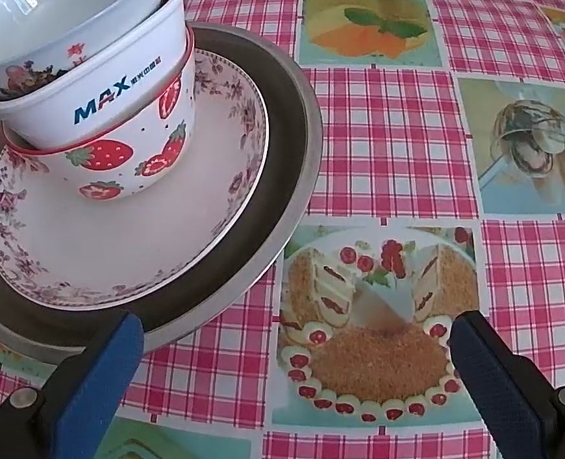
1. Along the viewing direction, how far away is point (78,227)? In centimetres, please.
About 20.8 cm from the camera.
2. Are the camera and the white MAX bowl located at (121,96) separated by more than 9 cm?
Yes.
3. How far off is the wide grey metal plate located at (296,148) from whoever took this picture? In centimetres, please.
It's roughly 18.6 cm from the lens.
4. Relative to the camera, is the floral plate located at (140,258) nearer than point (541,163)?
Yes.
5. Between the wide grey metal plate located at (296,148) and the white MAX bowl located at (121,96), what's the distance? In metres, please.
My estimate is 0.084 m.
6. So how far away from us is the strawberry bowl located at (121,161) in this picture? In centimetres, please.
17.1 cm or so.
